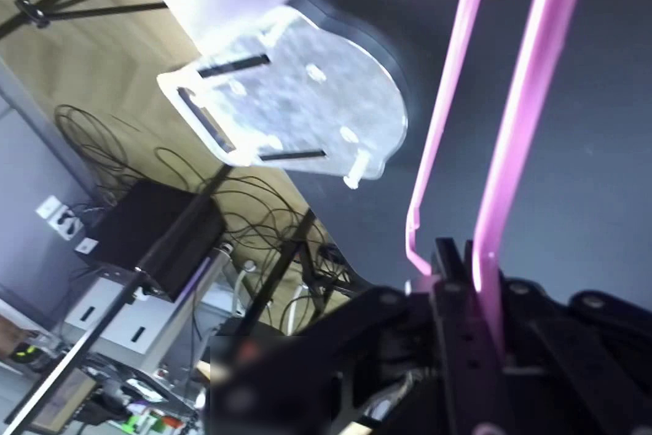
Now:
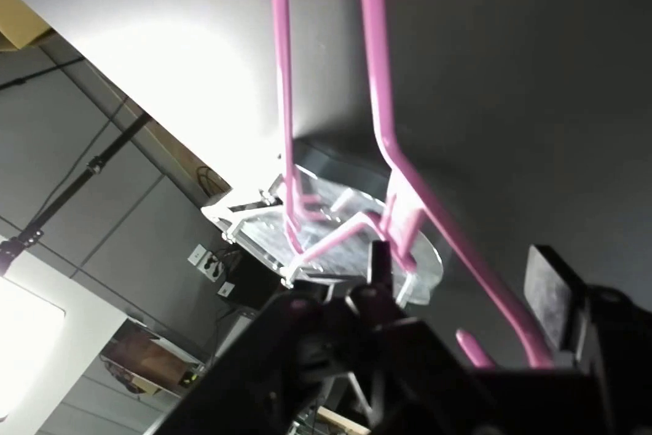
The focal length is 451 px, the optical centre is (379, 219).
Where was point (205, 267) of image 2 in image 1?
[58, 223]
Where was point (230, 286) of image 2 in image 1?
[92, 242]
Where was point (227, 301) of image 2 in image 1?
[86, 258]
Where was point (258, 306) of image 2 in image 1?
[128, 264]
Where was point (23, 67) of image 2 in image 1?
out of view
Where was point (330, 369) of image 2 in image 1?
on the gripper
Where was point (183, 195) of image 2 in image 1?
[37, 137]
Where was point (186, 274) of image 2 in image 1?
[33, 228]
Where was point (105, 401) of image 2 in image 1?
out of view
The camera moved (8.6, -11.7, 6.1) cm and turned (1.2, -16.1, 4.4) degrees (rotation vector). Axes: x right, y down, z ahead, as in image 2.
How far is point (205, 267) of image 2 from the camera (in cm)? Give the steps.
In image 1: (58, 223)
Lens distortion: small
Without the rotation = (58, 223) rotated by (-1.2, 16.1, -4.4) degrees = (222, 248)
Disparity in y = 248 - 267 = -19 px
Pixels from centre = 248 - 219 = 29 px
Depth = (focal length × move down - pixels from centre × move ahead) / disparity = (451 × (-11.7) - 29 × 6.1) / (-19) = (-5276.7 - 176.9) / (-19) = -5453.6 / (-19) = 287.0 cm
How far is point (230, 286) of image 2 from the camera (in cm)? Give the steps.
In image 1: (92, 242)
Lens distortion: small
Without the rotation = (92, 242) rotated by (-1.2, 16.1, -4.4) degrees = (249, 263)
Disparity in y = 263 - 286 = -23 px
Pixels from centre = 263 - 219 = 44 px
Depth = (focal length × move down - pixels from centre × move ahead) / disparity = (451 × (-11.7) - 44 × 6.1) / (-23) = (-5276.7 - 268.4) / (-23) = -5545.1 / (-23) = 241.1 cm
